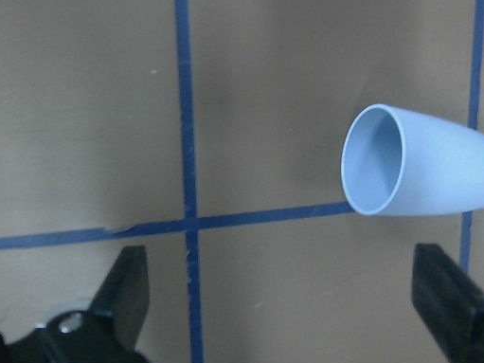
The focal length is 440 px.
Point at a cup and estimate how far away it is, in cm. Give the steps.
Location: (411, 163)
Edge pixels: (426, 115), (426, 214)
Apparent size = 214 - 115 = 99 px
Real size ≈ 6.7 cm
Distance from the camera = focal length · real size / apparent size = 440 · 6.7 / 99 = 29.8 cm
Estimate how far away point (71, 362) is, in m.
0.084
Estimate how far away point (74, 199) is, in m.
0.322
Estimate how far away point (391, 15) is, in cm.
34.6
